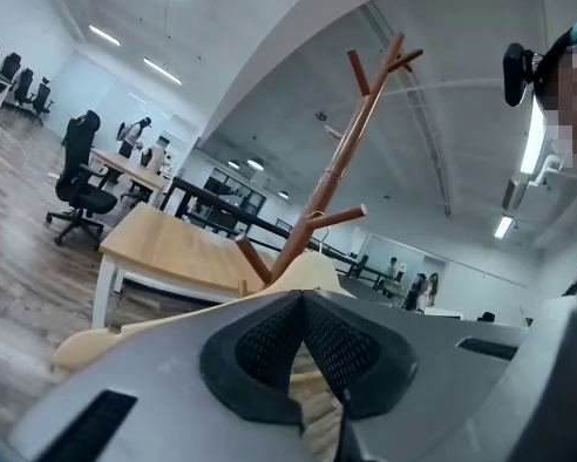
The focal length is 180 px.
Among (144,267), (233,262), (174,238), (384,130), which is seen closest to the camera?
(144,267)

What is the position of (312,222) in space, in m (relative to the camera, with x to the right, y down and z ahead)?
(0.037, -0.013, 0.272)

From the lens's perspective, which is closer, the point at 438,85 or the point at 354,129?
the point at 354,129

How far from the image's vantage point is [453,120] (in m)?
1.623

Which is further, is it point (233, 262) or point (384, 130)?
point (384, 130)

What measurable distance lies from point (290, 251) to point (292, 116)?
413.4 cm

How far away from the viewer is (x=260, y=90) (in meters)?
2.976

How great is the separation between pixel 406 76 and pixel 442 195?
3248 millimetres

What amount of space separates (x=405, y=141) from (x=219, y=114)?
10.943 feet

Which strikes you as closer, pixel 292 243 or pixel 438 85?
pixel 292 243

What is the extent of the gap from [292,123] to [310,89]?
1.287 meters

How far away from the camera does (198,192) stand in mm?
1401

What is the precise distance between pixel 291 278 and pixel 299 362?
70.96 inches

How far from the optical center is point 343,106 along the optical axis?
256.4cm

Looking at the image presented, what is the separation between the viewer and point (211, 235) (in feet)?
4.386

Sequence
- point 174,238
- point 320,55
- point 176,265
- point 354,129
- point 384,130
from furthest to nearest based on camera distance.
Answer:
1. point 384,130
2. point 320,55
3. point 174,238
4. point 176,265
5. point 354,129

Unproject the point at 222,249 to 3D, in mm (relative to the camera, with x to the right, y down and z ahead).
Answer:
(-444, 128, 1168)

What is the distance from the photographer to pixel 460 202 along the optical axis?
3263 mm

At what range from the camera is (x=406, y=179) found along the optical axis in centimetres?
379.5

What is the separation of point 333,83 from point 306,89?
0.570m

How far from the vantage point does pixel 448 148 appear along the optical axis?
2.138m

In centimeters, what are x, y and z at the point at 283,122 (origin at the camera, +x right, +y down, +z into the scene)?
(-15.3, -266.7, 386.5)

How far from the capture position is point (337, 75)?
6.536ft
